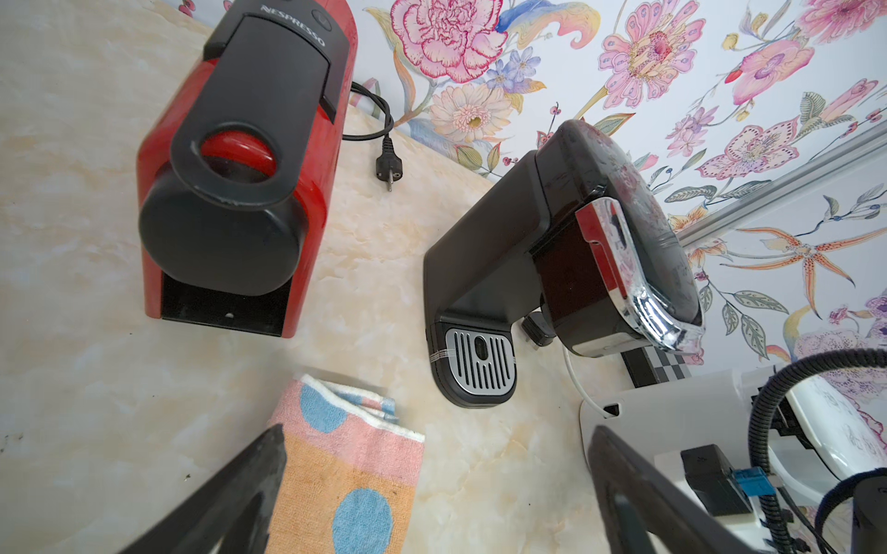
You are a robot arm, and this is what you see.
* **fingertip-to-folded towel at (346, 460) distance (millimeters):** 172
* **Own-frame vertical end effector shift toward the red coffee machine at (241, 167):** up
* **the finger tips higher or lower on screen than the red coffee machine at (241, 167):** lower
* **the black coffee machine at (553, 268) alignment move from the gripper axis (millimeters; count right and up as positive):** (94, -26)
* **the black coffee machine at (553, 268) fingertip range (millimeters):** 193
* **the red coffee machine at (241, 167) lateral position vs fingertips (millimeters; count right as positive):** -80
